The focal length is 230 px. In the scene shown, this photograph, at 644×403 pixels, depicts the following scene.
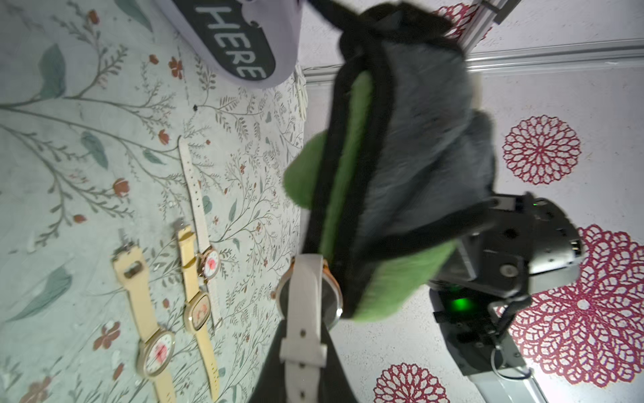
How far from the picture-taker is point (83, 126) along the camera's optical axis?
0.442 ft

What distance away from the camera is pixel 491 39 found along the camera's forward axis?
1.805 ft

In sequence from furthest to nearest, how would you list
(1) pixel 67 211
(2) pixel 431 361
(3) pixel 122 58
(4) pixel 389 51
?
(2) pixel 431 361
(3) pixel 122 58
(1) pixel 67 211
(4) pixel 389 51

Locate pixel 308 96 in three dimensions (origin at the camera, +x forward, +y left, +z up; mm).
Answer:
(685, -6, 295)

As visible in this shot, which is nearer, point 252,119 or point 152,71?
point 152,71

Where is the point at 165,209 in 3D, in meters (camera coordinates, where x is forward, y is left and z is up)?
(0.195, 0.121, -0.007)

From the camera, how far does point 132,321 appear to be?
0.168 meters

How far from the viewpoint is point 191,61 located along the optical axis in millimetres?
217

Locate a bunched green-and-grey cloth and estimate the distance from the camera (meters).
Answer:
[401, 175], 0.096 meters

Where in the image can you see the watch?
[306,296]

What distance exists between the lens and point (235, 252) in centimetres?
31.2

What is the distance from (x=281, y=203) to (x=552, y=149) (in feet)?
2.347

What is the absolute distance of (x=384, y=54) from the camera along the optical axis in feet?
0.337

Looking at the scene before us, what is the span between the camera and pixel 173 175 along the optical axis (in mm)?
202

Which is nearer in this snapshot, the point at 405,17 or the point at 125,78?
the point at 405,17

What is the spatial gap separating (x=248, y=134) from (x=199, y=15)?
16.6cm

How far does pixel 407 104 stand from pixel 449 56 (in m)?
0.038

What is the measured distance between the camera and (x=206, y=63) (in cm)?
23.7

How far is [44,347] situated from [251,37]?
0.232m
